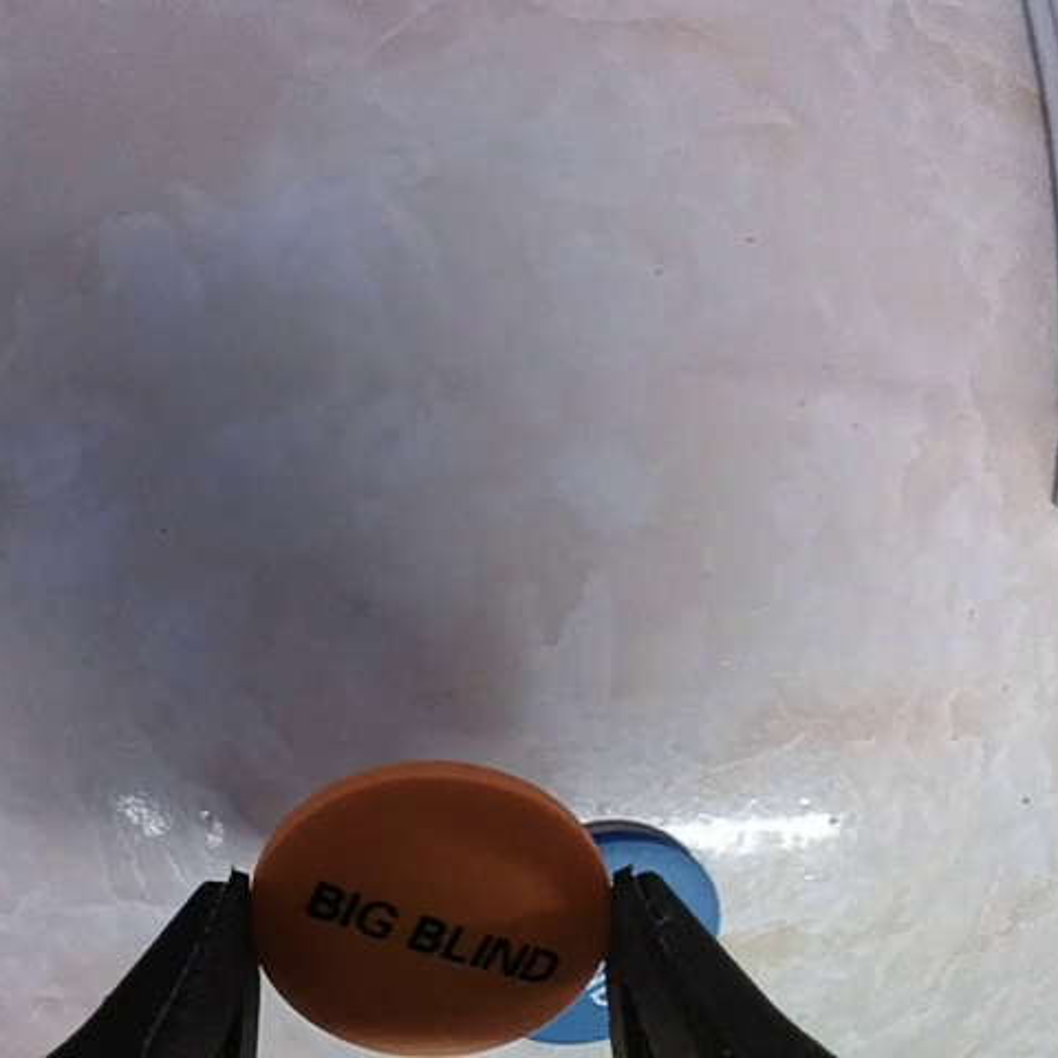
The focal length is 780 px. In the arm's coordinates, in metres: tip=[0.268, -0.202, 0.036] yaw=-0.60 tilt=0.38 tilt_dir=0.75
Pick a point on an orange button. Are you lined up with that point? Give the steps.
Orange button: at (433, 898)
Spot straight below the gripper: (428, 915)
Error right in the image ≈ 0.000 m
Error up in the image ≈ 0.006 m
Image right, in the arm's axes = (cos(yaw), sin(yaw)) = (cos(-0.60), sin(-0.60)) = (0.825, -0.565)
Image up, in the arm's axes = (-sin(yaw), cos(yaw)) = (0.565, 0.825)
Move = error right × image right + error up × image up = 0.000 × (0.825, -0.565) + 0.006 × (0.565, 0.825) = (0.003, 0.005) m
Goal = tip + move = (0.268, -0.202) + (0.003, 0.005) = (0.271, -0.197) m
Distance to move = √(0.003² + 0.005²) = 0.006 m
Lined up (within 0.02 m)? 0.006 < 0.02, so yes
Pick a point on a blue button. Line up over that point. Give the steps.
Blue button: at (633, 847)
Spot straight below the gripper: (428, 915)
Error right in the image ≈ 0.039 m
Error up in the image ≈ -0.010 m (measured parallel to the ground, though from here the point appears above the landing spot)
Image right, in the arm's axes = (cos(yaw), sin(yaw)) = (cos(-0.60), sin(-0.60)) = (0.825, -0.565)
Image up, in the arm's axes = (-sin(yaw), cos(yaw)) = (0.565, 0.825)
Move = error right × image right + error up × image up = 0.039 × (0.825, -0.565) + (-0.010) × (0.565, 0.825) = (0.027, -0.030) m
Goal = tip + move = (0.268, -0.202) + (0.027, -0.030) = (0.295, -0.232) m
Distance to move = √(0.027² + (-0.030)²) = 0.040 m
Lined up to begin with (within 0.02 m)? 0.040 ≥ 0.02, so no
